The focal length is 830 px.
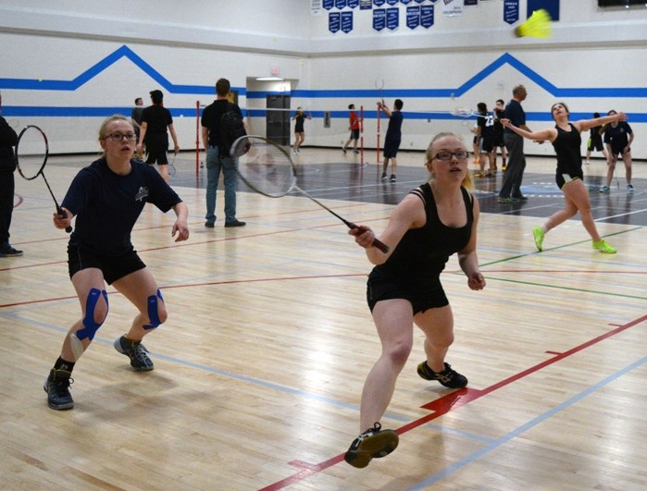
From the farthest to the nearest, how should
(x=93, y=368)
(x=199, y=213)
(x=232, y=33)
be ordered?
(x=232, y=33) > (x=199, y=213) > (x=93, y=368)

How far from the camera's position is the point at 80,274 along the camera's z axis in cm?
517

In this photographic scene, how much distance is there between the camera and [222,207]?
1577 centimetres

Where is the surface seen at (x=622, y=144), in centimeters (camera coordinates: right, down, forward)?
(674, -227, 1880)

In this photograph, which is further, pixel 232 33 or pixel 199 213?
pixel 232 33

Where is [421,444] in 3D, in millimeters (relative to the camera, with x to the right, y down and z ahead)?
(528, 1071, 4488)

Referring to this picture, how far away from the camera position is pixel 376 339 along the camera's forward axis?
6.68 metres

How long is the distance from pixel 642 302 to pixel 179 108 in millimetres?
27667

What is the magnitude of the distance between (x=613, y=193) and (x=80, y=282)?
15498mm

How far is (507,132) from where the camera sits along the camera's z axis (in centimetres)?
1720

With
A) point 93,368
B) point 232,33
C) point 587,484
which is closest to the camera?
point 587,484

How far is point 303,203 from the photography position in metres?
16.6

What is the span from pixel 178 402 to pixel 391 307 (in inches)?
63.8

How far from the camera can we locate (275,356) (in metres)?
6.18

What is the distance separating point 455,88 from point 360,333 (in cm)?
2846

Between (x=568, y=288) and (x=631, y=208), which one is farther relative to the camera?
(x=631, y=208)

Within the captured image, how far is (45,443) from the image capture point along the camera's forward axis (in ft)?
14.6

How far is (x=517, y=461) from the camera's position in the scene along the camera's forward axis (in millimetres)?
4242

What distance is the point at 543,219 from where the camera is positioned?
14094 millimetres

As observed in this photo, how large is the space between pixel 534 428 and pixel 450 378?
0.81m

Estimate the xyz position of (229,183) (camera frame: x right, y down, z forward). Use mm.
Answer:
(-1420, -932, 12539)

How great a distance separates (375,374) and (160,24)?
3032 centimetres

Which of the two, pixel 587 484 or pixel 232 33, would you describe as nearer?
pixel 587 484
